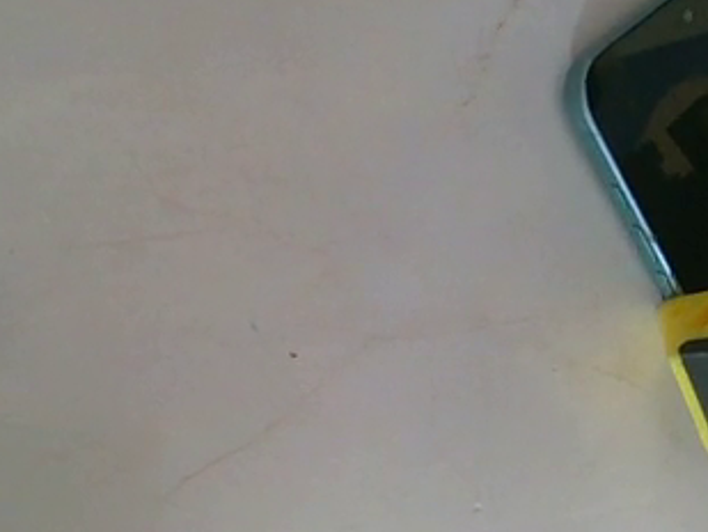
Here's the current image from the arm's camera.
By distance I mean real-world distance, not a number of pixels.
How far is the point at (427, 523) away from the point at (221, 76)?

Looks like 106 millimetres.

How far is the point at (624, 514) away from the point at (60, 292)?

Looks like 147 millimetres.

How far is the point at (60, 246) away from the point at (500, 345)?

Looks like 99 millimetres.

